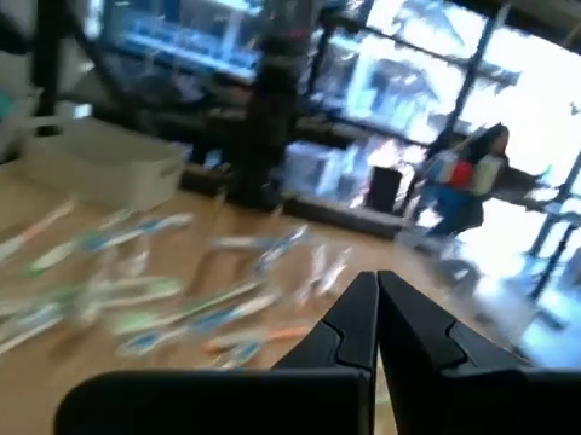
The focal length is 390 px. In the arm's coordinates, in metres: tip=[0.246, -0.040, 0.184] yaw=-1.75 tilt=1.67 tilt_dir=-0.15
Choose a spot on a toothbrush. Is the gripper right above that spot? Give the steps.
Toothbrush: at (12, 245)
Going straight down, the gripper lands: below the picture
Gap right in the picture: about -0.306 m
Gap up in the picture: about 0.270 m
Picture right, in the arm's axes = (cos(yaw), sin(yaw)) = (cos(-1.75), sin(-1.75)) = (-0.178, -0.984)
Picture up, in the arm's axes = (-sin(yaw), cos(yaw)) = (0.984, -0.178)
Move = gap right * picture right + gap up * picture up = -0.306 * (-0.178, -0.984) + 0.270 * (0.984, -0.178) = (0.320, 0.253) m
New position = tip + move = (0.246, -0.040) + (0.320, 0.253) = (0.566, 0.213) m
Length of the move = sqrt(0.320^2 + 0.253^2) = 0.408 m
Lined up (within 0.02 m)? 0.408 >= 0.02, so no
